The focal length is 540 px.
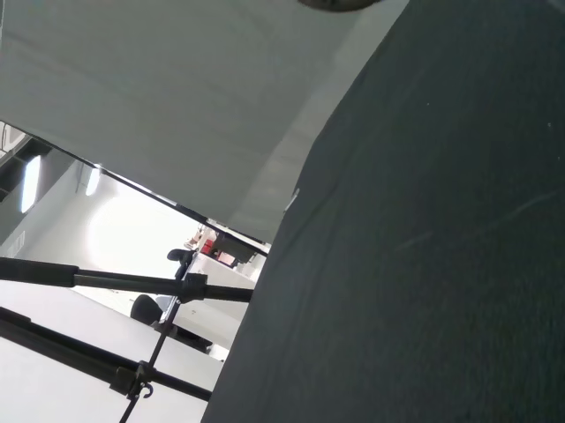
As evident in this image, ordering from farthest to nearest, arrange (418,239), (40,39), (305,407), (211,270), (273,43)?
(211,270)
(40,39)
(273,43)
(305,407)
(418,239)

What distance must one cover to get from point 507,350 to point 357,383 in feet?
0.343

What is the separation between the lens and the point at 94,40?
5.474ft

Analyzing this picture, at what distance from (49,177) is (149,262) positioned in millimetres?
1470

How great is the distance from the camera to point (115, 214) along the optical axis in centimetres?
601.6

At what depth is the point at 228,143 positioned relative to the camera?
77.14 inches

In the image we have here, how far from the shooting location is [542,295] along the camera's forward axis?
168 mm

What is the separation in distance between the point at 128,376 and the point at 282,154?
49.51 inches

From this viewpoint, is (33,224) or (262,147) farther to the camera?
(33,224)

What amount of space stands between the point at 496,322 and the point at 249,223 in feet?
7.298

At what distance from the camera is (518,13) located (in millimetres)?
312

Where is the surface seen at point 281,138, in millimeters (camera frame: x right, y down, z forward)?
(-13, -259, 1888)

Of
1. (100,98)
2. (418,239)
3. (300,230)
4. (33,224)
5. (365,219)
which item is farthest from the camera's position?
(33,224)

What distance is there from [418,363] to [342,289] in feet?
0.459

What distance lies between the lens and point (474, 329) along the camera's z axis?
0.634 feet

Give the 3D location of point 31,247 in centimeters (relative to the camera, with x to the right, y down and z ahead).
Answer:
(-266.0, 36.7, 571.4)

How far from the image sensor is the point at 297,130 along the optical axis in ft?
6.031

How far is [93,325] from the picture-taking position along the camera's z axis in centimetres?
228.2

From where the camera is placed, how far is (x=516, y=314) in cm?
17.6

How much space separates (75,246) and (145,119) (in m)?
4.300

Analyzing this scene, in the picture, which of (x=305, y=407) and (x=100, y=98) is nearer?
(x=305, y=407)

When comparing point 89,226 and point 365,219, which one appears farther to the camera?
point 89,226

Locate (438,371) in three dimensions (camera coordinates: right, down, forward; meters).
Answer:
(0.057, 0.059, 0.201)
